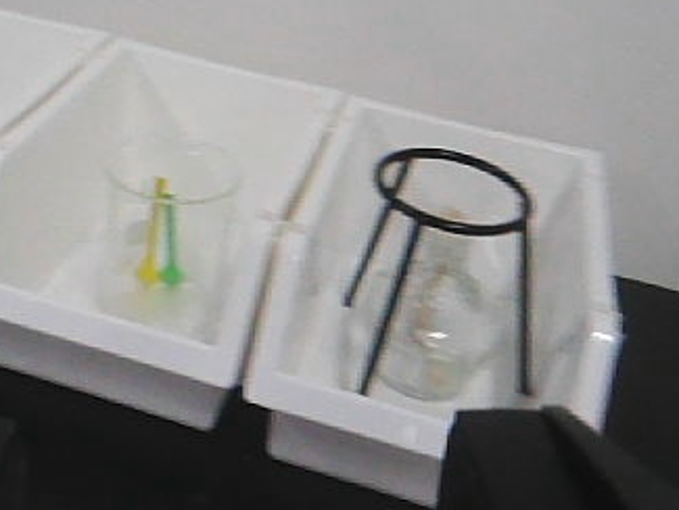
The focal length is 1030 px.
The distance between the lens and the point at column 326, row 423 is 18.8 in.
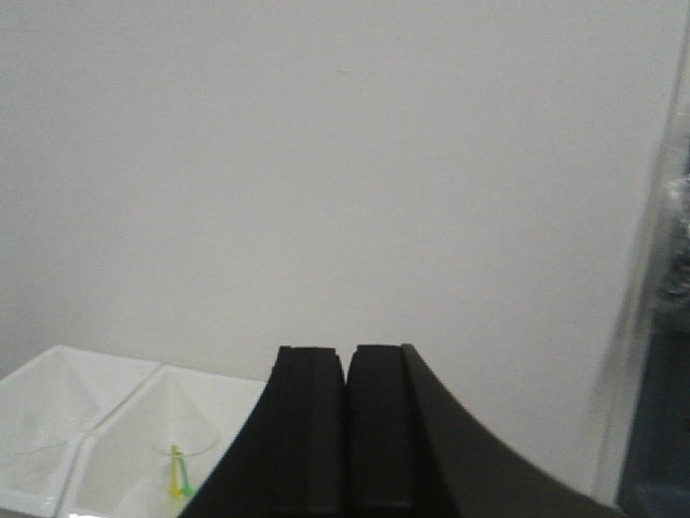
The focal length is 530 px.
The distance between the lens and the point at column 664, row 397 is 26.5 in.
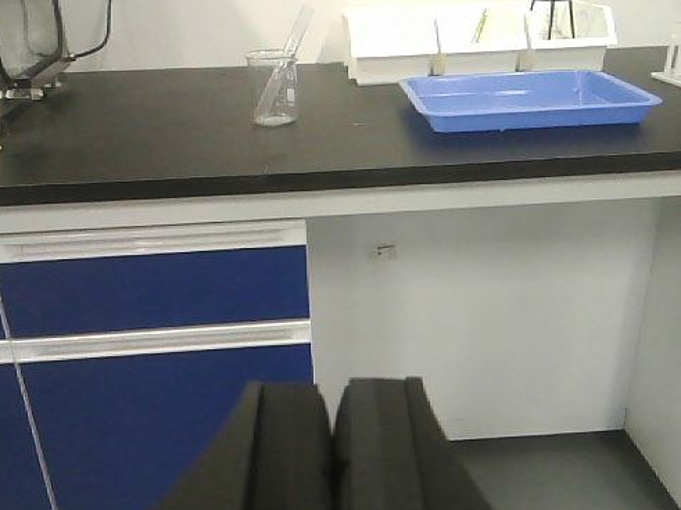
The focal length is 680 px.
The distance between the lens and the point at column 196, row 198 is 31.8 in.
